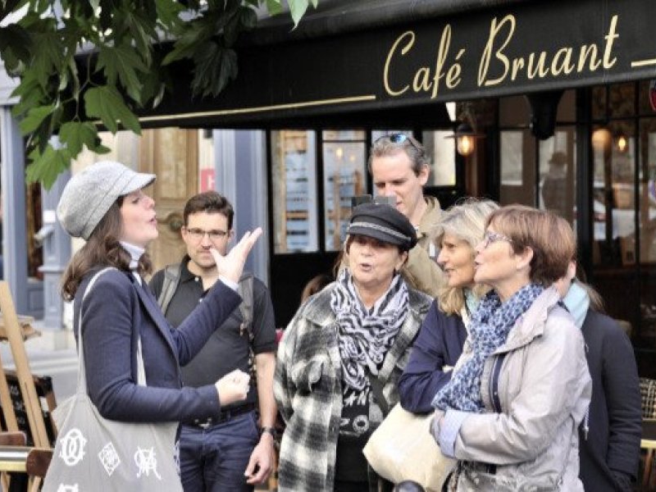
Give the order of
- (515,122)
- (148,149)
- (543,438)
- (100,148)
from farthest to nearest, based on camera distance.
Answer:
(148,149)
(515,122)
(100,148)
(543,438)

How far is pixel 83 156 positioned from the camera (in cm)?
1619

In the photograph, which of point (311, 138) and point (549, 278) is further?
point (311, 138)

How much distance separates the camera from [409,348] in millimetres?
4457

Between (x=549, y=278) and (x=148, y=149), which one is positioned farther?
(x=148, y=149)

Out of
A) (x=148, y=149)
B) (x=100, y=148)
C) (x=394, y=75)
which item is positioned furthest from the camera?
(x=148, y=149)

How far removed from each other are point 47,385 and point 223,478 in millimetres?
1632

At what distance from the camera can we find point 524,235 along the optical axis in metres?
3.63

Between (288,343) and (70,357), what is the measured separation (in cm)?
1161

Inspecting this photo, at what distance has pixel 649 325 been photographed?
31.6 feet

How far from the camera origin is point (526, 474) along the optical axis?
11.5 feet

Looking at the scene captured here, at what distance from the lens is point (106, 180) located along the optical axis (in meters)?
3.84

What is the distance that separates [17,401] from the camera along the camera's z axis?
6480 millimetres

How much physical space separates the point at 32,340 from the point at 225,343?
40.4ft

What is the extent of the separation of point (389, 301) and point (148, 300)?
3.32 feet

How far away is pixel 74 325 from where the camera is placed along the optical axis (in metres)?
3.81

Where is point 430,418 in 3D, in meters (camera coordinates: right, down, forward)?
(0.32, 0.54, 4.02)

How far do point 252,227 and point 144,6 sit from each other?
206 inches

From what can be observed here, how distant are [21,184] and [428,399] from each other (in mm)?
14109

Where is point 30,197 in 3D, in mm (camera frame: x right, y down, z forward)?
(-4143, -680, 17984)

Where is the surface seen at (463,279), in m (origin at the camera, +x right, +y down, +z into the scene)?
(0.43, 0.11, 4.12)

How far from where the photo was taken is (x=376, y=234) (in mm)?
4375

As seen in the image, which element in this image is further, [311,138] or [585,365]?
[311,138]
